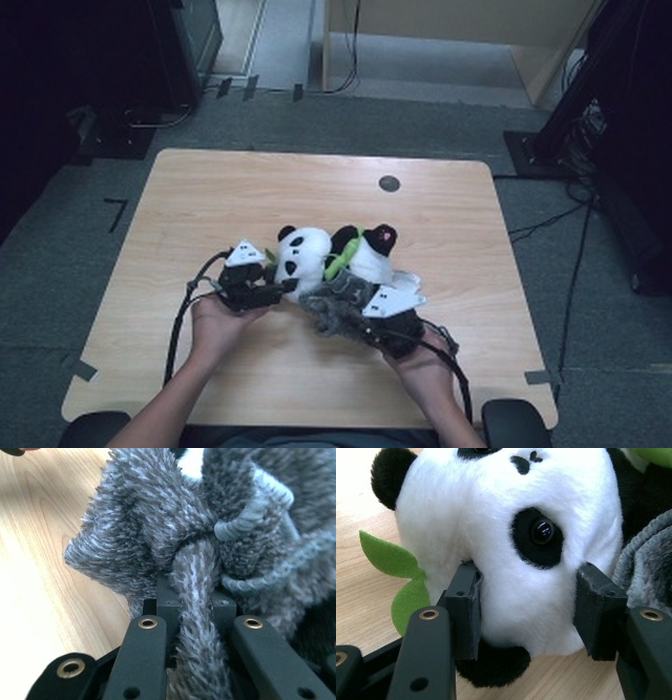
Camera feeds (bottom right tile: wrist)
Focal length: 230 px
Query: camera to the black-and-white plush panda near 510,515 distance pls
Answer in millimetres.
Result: Around 83 mm.
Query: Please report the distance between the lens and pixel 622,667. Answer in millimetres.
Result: It's 71 mm away.
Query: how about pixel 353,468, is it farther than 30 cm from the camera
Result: no
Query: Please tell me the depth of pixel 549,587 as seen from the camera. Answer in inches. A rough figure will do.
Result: The depth is 4 in.
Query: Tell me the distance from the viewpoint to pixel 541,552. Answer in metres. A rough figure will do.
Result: I'd say 0.09 m.
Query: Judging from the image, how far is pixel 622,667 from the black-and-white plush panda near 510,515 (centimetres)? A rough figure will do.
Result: That's roughly 6 cm.
